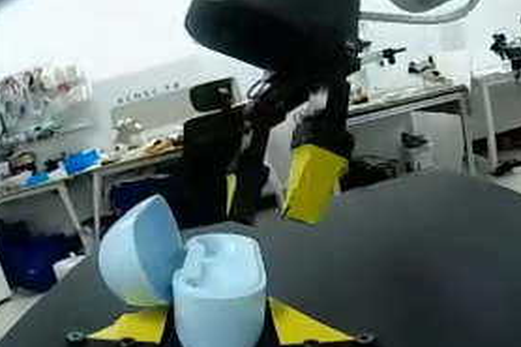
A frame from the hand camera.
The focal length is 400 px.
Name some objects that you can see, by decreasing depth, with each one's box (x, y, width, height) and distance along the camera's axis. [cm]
- blue plastic bin: [64, 148, 37, 26], 281.8 cm
- black office chair: [167, 79, 75, 150], 207.4 cm

